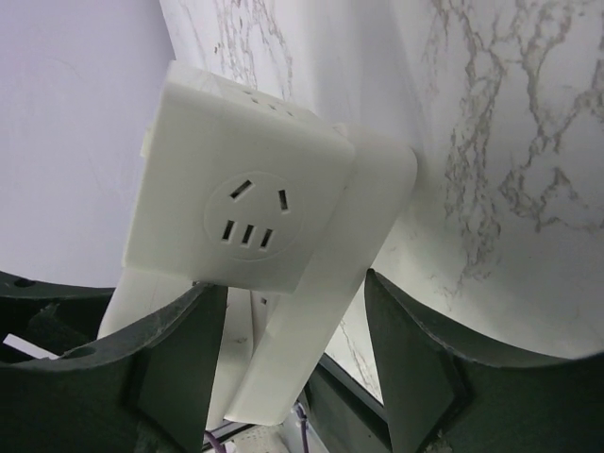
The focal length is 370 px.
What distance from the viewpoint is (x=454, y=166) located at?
12.3 cm

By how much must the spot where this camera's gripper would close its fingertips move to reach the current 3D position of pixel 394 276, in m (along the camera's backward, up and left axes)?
(-0.031, -0.003, -0.048)

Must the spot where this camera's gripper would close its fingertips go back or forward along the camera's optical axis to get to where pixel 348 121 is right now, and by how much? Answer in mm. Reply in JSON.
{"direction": "forward", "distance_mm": 28}

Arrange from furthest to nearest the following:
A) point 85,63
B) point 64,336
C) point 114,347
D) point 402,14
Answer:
point 85,63 → point 64,336 → point 402,14 → point 114,347

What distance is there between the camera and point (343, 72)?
16.9cm

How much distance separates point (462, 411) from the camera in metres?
0.061

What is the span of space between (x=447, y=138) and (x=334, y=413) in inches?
12.35

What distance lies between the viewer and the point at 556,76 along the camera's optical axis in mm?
85

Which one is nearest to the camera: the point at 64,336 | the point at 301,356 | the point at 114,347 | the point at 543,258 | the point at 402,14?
the point at 114,347

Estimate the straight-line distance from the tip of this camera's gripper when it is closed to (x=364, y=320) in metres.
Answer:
0.100

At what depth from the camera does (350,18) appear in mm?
151

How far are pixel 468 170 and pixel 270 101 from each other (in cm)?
6.7

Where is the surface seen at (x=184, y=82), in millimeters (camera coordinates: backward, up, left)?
(-95, 38, 30)

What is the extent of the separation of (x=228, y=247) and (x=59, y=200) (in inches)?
28.21

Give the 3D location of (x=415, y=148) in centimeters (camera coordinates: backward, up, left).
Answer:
(-13.8, 3.0, -4.3)

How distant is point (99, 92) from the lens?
2.291 feet

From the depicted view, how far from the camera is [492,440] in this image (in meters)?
0.057

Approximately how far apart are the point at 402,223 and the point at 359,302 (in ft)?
0.282

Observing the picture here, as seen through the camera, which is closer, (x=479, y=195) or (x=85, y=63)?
(x=479, y=195)

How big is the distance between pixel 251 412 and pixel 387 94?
15.2 cm

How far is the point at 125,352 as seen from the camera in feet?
0.234

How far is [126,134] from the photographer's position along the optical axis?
718 millimetres

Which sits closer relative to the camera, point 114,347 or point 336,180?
point 114,347

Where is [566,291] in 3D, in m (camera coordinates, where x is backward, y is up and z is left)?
(-0.098, -0.017, -0.071)

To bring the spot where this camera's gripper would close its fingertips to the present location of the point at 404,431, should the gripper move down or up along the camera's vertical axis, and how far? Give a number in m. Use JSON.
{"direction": "down", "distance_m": 0.032}

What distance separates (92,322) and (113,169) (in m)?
0.598

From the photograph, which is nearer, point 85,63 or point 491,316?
point 491,316
